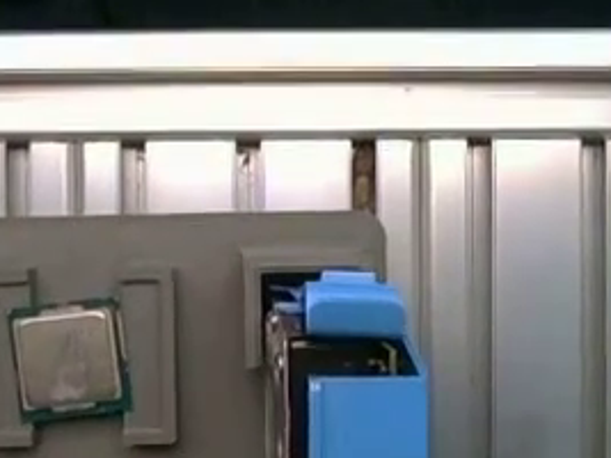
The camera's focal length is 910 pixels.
What is the distance between the camera and the processor chip located at x=69, y=362? Measure in mm. A rough figure will do. Spell it out.
Two hundred ninety millimetres.
Estimate the distance between the camera and the grey fixture tray located at x=213, y=266. Measure in mm. A rough figure will do. Spell it out.
Three hundred four millimetres.
Need the closer of pixel x=207, y=413 and the disk located at x=367, y=443 to the camera.
The disk located at x=367, y=443.
How far away from the viewer does pixel x=584, y=127 sit? Measure in mm. A rough figure will do. Spell it out.
Three hundred eighteen millimetres.
